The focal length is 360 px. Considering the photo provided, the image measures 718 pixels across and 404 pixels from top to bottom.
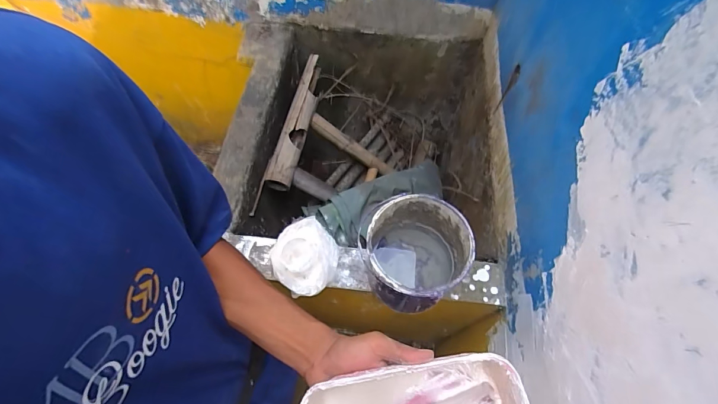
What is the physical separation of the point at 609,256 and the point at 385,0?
95.4cm

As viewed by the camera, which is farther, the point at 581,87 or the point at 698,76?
the point at 581,87

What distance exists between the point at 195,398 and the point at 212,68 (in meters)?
1.28

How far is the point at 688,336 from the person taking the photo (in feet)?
1.06

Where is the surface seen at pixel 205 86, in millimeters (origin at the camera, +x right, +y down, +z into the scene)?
(-609, -457, 1412)

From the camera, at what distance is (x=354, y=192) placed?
1.10 metres

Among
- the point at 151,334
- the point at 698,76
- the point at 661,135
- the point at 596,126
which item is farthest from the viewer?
the point at 596,126

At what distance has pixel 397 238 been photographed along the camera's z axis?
78.6cm

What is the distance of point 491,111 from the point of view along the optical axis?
980 millimetres

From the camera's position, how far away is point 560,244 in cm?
56.3

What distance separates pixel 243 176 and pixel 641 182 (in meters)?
0.78

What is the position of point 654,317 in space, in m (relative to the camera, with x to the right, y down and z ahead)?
(0.301, 0.118, 0.364)

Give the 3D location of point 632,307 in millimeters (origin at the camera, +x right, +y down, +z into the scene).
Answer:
(306, 118, 399)

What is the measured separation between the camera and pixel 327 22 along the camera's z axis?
1.11 metres

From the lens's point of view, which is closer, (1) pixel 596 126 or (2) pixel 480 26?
(1) pixel 596 126

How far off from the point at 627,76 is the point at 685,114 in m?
0.12

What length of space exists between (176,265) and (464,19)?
110.6 centimetres

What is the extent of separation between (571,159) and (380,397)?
450 millimetres

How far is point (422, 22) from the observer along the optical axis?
1136 mm

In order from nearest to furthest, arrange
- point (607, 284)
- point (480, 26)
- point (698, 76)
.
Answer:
point (698, 76) → point (607, 284) → point (480, 26)

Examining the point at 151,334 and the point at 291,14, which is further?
the point at 291,14

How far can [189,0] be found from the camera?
1.11 meters

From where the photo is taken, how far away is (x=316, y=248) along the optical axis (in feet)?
2.33
